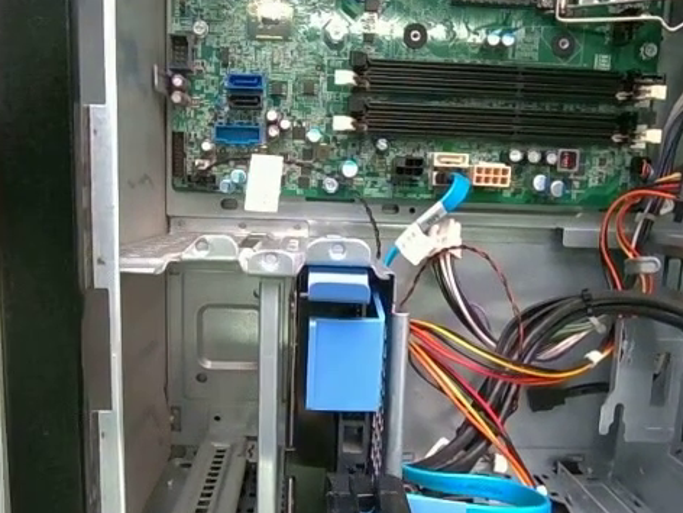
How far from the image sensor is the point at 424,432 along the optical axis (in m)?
0.331

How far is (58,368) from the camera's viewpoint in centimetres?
13.8

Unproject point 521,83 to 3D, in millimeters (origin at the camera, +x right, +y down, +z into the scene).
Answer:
(91, -87, 294)

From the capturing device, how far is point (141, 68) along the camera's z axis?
0.809ft

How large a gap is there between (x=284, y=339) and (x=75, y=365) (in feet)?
0.183

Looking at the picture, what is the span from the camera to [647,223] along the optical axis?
0.964 ft

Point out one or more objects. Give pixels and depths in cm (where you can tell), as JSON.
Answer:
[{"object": "flat blue data cable", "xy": [479, 510]}, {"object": "disk", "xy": [342, 351], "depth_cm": 15.9}]

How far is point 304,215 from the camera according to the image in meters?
0.305

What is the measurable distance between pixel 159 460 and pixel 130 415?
0.168ft

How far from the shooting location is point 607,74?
295 mm

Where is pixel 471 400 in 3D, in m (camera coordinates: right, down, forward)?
(0.058, 0.065, 0.257)

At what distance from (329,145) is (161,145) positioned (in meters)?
0.084

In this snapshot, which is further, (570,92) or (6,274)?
(570,92)

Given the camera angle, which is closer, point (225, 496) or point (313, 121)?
point (225, 496)

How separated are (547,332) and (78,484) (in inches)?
8.52

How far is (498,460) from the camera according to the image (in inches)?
10.43

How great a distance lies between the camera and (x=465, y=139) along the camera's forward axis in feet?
0.979

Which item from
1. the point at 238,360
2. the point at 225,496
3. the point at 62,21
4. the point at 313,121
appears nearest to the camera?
the point at 62,21
